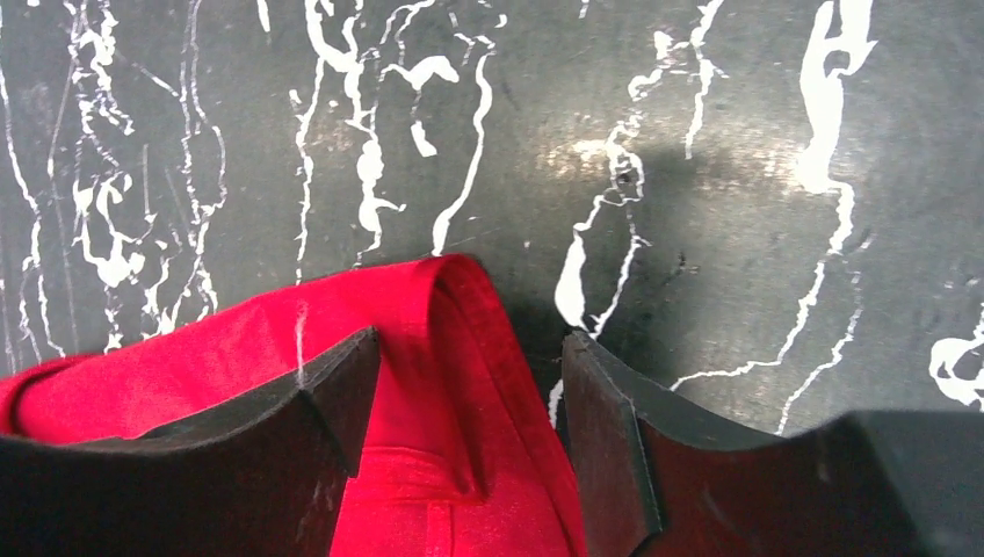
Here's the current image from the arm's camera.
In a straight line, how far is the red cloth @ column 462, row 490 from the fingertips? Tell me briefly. Straight-line range from the fingertips to the red cloth @ column 462, row 490: 1.9 in.
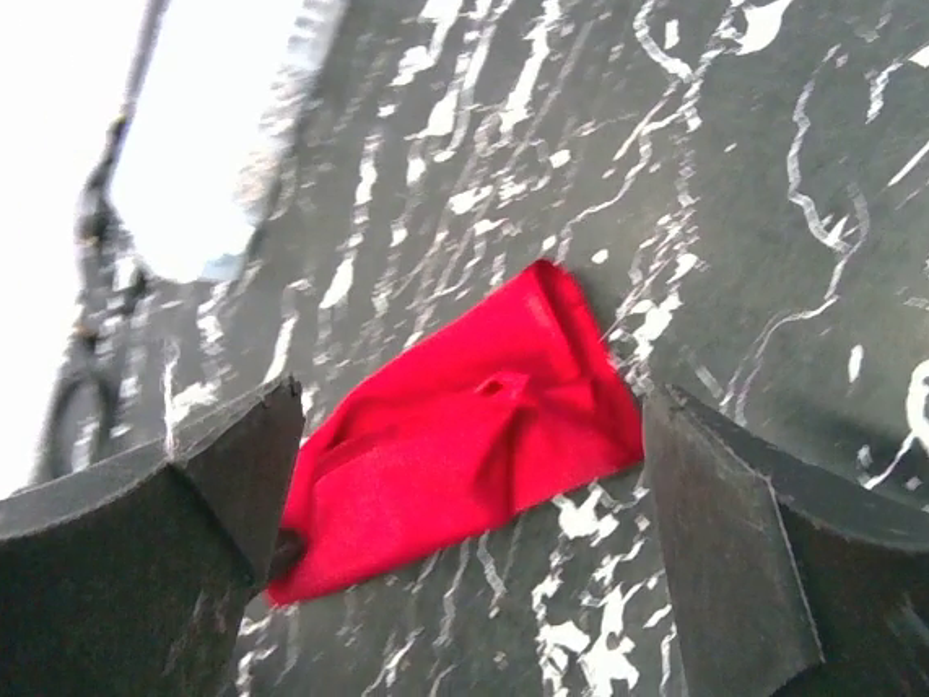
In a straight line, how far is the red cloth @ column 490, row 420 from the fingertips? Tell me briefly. Straight-line range from the fingertips to the red cloth @ column 490, row 420: 4.5 in.
